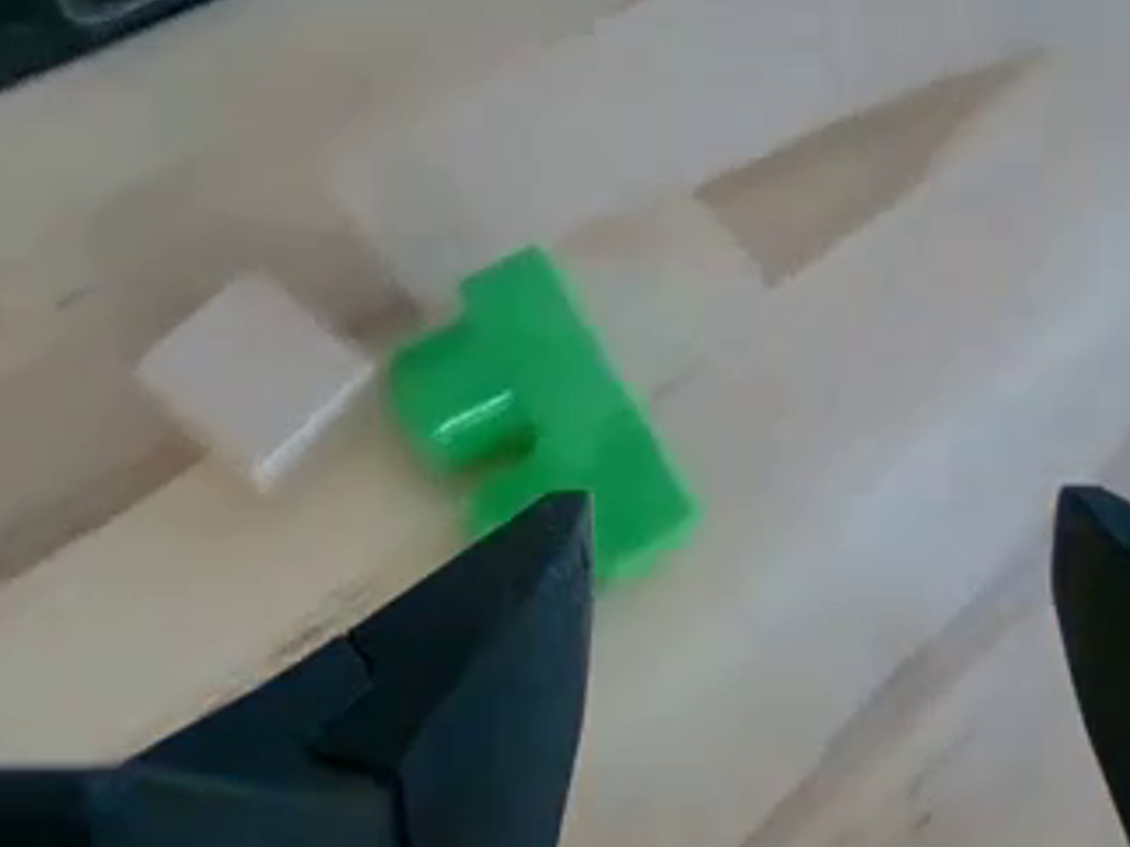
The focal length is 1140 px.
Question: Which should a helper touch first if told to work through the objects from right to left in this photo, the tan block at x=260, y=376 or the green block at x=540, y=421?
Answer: The green block

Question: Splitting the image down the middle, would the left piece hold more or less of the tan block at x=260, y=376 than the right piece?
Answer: More

